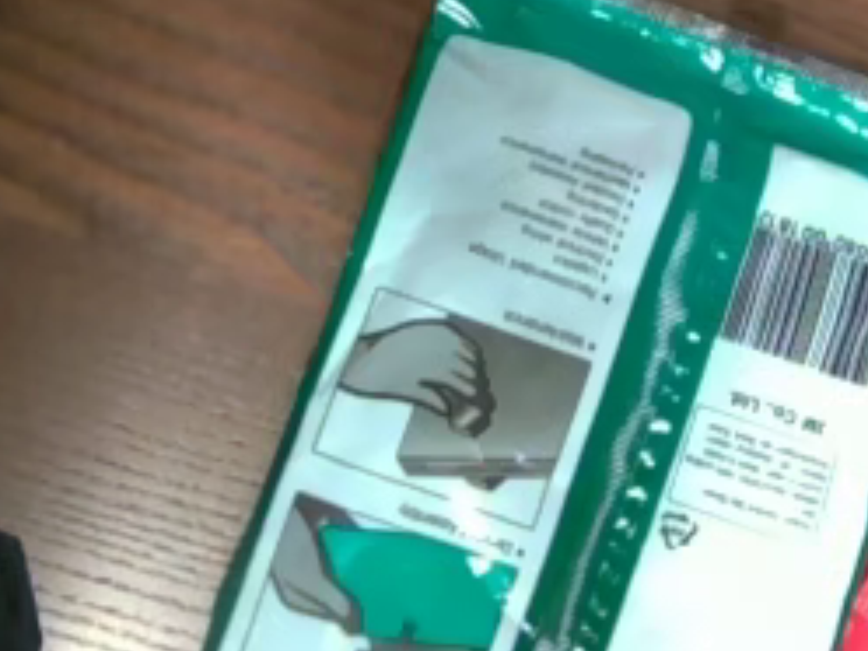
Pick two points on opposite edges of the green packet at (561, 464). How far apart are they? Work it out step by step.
True span ≈ 13.1 cm
Opposite edges: (307, 377), (859, 568)
Apparent span = √((859 - 307)² + (568 - 377)²) = 584 px
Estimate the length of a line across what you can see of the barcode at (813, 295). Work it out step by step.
True span ≈ 3.0 cm
Opposite edges: (793, 358), (834, 236)
Apparent span = √((834 - 793)² + (358 - 236)²) = 129 px
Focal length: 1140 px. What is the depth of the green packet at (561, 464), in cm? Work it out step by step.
Depth = focal length · true span / apparent span = 1140 · 13.1 / 584 = 25.6 cm
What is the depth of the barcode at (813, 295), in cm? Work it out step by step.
Depth = focal length · true span / apparent span = 1140 · 3.0 / 129 = 26.5 cm
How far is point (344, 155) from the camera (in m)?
0.265
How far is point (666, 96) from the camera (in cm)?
26.0
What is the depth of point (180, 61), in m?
0.260
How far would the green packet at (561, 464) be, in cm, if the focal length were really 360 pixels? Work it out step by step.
Depth = focal length · true span / apparent span = 360 · 13.1 / 584 = 8.1 cm
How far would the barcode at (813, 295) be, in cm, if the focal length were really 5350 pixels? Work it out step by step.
Depth = focal length · true span / apparent span = 5350 · 3.0 / 129 = 124.4 cm
